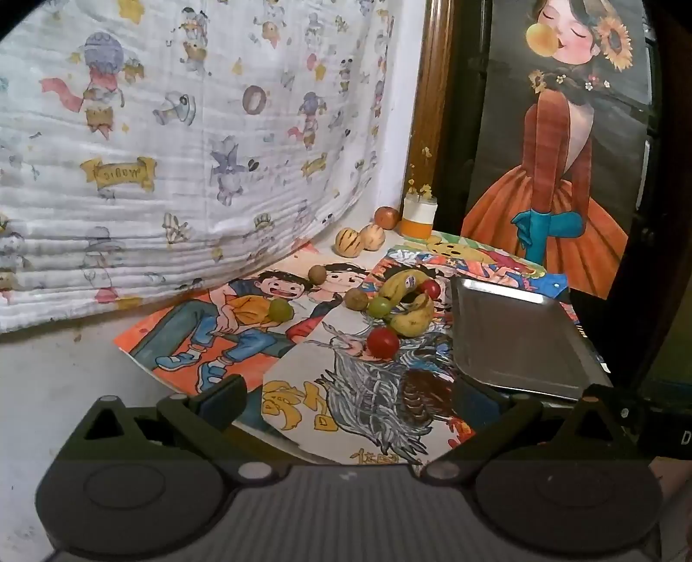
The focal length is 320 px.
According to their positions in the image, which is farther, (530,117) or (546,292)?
(530,117)

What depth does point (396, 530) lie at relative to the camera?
42 mm

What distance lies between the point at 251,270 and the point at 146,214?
0.187m

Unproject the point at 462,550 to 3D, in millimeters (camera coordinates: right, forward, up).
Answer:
(18, 36, -39)

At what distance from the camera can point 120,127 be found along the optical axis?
0.176 metres

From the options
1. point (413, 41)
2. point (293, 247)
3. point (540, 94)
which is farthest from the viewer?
point (540, 94)

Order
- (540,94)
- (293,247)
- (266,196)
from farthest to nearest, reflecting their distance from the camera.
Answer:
1. (540,94)
2. (293,247)
3. (266,196)

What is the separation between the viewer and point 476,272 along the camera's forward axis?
569 millimetres

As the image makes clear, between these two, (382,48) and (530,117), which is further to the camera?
(530,117)

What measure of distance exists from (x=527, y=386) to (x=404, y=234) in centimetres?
55.1

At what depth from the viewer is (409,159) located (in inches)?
31.03

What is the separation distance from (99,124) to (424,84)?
0.790 m

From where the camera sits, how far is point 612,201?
0.742m

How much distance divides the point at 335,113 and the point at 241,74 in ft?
0.725

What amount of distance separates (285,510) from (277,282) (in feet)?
1.308

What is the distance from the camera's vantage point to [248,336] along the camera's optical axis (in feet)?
1.003

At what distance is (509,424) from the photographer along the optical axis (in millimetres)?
73

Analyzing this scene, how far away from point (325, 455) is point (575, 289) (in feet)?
3.532

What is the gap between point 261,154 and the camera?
336 mm

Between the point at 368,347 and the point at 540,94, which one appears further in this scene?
the point at 540,94

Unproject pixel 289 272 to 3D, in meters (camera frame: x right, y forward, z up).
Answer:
(-0.085, 0.466, 0.039)

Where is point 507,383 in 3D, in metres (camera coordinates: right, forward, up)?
(0.162, 0.288, -0.085)

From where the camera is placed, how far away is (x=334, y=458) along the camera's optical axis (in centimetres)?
18.6
